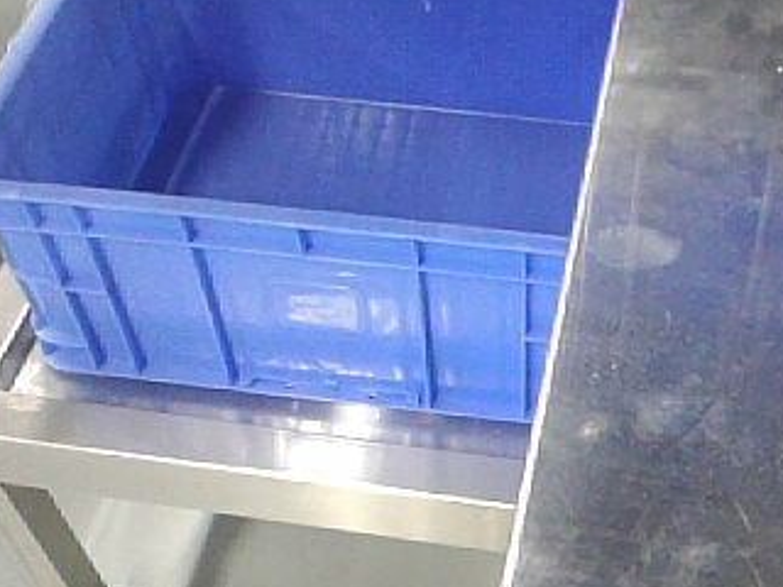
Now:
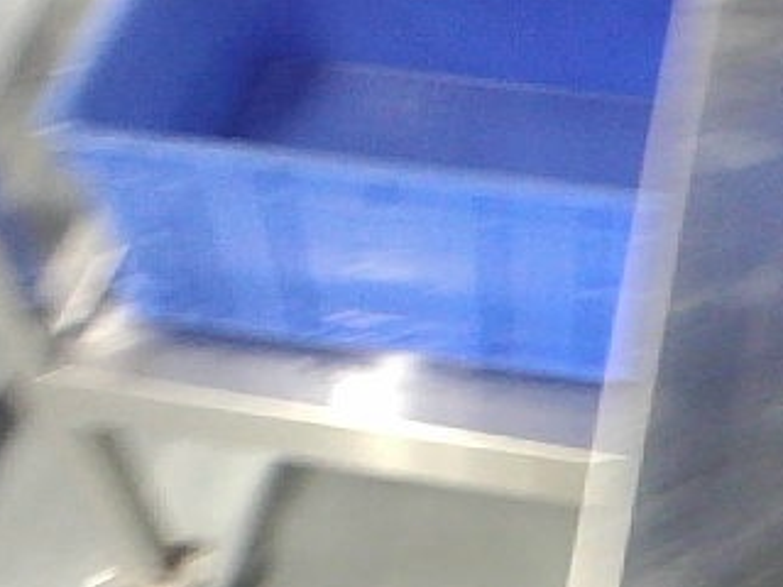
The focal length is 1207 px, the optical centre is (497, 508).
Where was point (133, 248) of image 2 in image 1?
[52, 299]
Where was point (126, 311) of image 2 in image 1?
[51, 362]
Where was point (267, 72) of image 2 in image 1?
[195, 104]
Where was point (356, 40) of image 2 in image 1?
[286, 70]
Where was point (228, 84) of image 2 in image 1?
[152, 119]
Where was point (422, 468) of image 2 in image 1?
[361, 522]
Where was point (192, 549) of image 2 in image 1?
out of view
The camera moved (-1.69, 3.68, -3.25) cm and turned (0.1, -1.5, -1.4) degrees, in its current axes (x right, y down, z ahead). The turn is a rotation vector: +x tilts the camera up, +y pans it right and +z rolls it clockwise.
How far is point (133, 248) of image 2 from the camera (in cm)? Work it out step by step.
Same point in image 1: (52, 299)
Lens distortion: small
Without the rotation = (52, 299) rotated by (-0.1, 1.5, 1.4) degrees = (93, 293)
Disparity in y = 293 - 248 = 45 px
Pixels from centre = 293 - 508 = -215 px
Depth = (focal length × move down - pixels from centre × move ahead) / disparity = (1207 × 3.68 - (-215) × (-3.25)) / 45 = (4441.76 - 698.75) / 45 = 3743.01 / 45 = 83.2 cm
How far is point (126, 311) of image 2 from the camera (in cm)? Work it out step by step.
Same point in image 1: (51, 362)
Lens distortion: small
Without the rotation = (51, 362) rotated by (-0.1, 1.5, 1.4) degrees = (90, 355)
Disparity in y = 355 - 311 = 44 px
Pixels from centre = 355 - 508 = -153 px
Depth = (focal length × move down - pixels from centre × move ahead) / disparity = (1207 × 3.68 - (-153) × (-3.25)) / 44 = (4441.76 - 497.25) / 44 = 3944.51 / 44 = 89.6 cm
